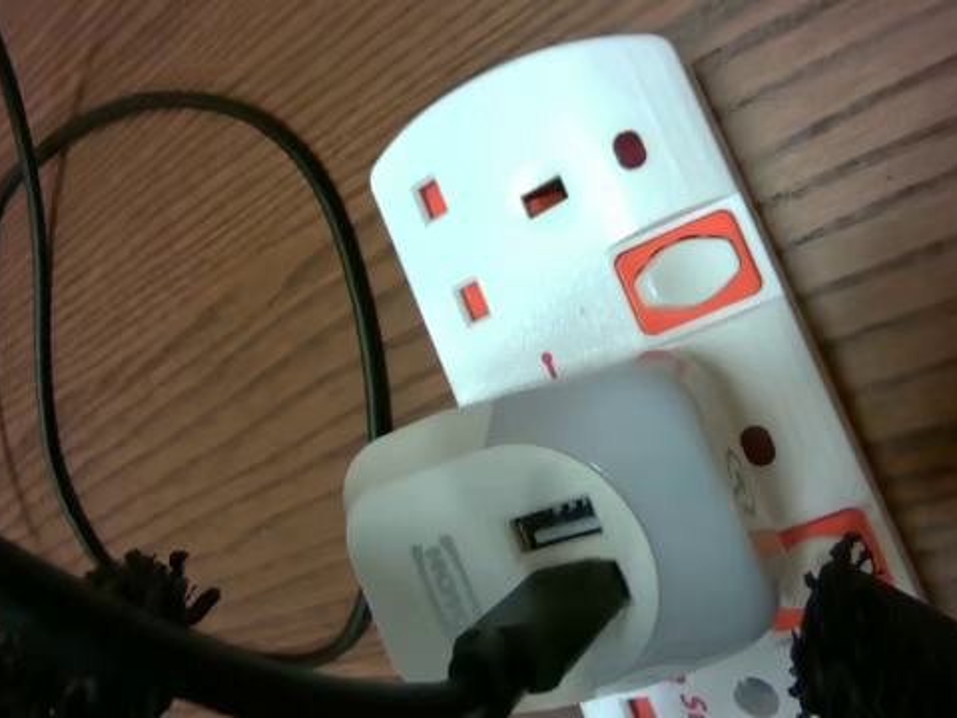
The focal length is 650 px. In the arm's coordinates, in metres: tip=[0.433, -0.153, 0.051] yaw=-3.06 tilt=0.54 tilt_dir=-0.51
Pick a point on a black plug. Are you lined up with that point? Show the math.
Black plug: at (515, 651)
Where the gripper would land: (497, 593)
Offset right in the image ≈ 0.013 m
Offset up in the image ≈ 0.006 m (measured in the arm's xy plane; from this camera angle, the point appears below the landing spot)
Image right, in the arm's axes = (cos(yaw), sin(yaw)) = (cos(-3.06), sin(-3.06)) = (-0.997, -0.082)
Image up, in the arm's axes = (-sin(yaw), cos(yaw)) = (0.082, -0.997)
Move = offset right × image right + offset up × image up = 0.013 × (-0.997, -0.082) + 0.006 × (0.082, -0.997) = (-0.012, -0.007) m
Target = tip + move = (0.433, -0.153) + (-0.012, -0.007) = (0.421, -0.160) m
Distance to move = √((-0.012)² + (-0.007)²) = 0.014 m
Lined up (within 0.02 m)? 0.014 < 0.02, so yes
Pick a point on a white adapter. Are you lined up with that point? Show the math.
White adapter: at (569, 471)
Where the gripper would land: (497, 593)
Offset right in the image ≈ 0.011 m
Offset up in the image ≈ 0.020 m
Image right, in the arm's axes = (cos(yaw), sin(yaw)) = (cos(-3.06), sin(-3.06)) = (-0.997, -0.082)
Image up, in the arm's axes = (-sin(yaw), cos(yaw)) = (0.082, -0.997)
Move = offset right × image right + offset up × image up = 0.011 × (-0.997, -0.082) + 0.020 × (0.082, -0.997) = (-0.009, -0.021) m
Target = tip + move = (0.433, -0.153) + (-0.009, -0.021) = (0.424, -0.174) m
Distance to move = √((-0.009)² + (-0.021)²) = 0.023 m
Lined up (within 0.02 m)? 0.023 ≥ 0.02, so no
